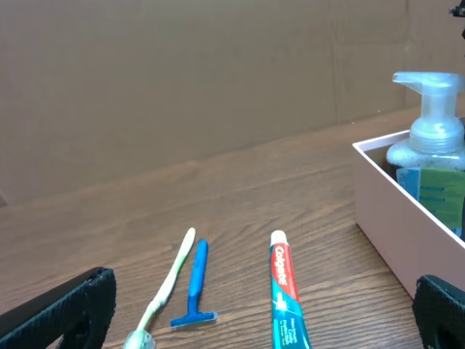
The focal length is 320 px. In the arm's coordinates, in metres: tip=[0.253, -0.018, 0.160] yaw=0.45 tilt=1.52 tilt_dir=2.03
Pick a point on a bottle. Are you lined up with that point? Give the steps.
Bottle: at (438, 163)
Where the gripper would land if it went straight down: below the image
Gap right in the image ≈ 0.135 m
Gap up in the image ≈ 0.162 m
Image right, in the arm's axes = (cos(yaw), sin(yaw)) = (cos(0.45), sin(0.45)) = (0.900, 0.435)
Image up, in the arm's axes = (-sin(yaw), cos(yaw)) = (-0.435, 0.900)
Move = gap right × image right + gap up × image up = 0.135 × (0.900, 0.435) + 0.162 × (-0.435, 0.900) = (0.051, 0.205) m
Target = tip + move = (0.253, -0.018) + (0.051, 0.205) = (0.304, 0.187) m
Length of the move = √(0.051² + 0.205²) = 0.211 m
Lined up (within 0.02 m)? 0.211 ≥ 0.02, so no
